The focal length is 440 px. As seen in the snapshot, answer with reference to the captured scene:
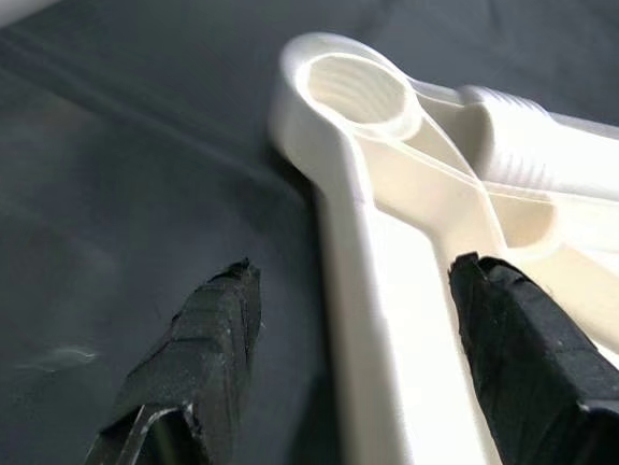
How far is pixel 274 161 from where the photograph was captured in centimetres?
18.7

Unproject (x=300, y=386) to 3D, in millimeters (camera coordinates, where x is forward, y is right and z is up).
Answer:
(138, -3, -49)

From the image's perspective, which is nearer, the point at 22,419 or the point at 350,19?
the point at 22,419

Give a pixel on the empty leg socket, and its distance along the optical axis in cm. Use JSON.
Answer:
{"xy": [357, 92], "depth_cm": 18.1}

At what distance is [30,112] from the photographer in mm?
165

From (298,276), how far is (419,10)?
0.24m

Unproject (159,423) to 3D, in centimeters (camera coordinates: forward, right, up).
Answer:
(5.9, -2.0, -2.6)

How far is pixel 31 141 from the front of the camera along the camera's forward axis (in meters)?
0.16

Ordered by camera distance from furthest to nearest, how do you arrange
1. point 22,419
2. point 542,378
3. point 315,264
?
point 315,264
point 22,419
point 542,378

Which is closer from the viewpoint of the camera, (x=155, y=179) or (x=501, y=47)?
(x=155, y=179)

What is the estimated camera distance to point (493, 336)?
0.08 meters

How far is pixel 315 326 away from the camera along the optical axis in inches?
5.94

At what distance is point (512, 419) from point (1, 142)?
17.8cm

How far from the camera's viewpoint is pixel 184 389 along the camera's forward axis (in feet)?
0.20

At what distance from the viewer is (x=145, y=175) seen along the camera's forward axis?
0.17 meters

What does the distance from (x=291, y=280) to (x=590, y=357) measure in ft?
0.35

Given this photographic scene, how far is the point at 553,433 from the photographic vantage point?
0.06 meters

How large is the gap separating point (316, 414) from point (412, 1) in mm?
293
